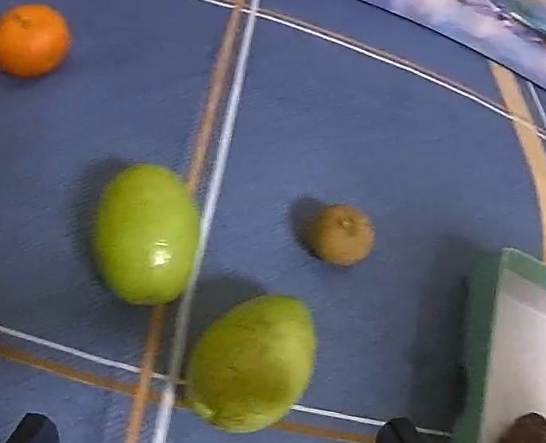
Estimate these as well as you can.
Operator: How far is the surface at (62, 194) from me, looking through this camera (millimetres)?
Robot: 187 mm
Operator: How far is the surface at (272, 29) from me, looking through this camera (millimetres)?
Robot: 282 mm
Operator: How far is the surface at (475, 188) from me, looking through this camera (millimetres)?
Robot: 263 mm
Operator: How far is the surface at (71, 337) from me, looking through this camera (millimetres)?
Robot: 160 mm
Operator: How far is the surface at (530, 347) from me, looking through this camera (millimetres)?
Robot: 222 mm
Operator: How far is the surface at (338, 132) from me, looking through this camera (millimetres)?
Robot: 250 mm
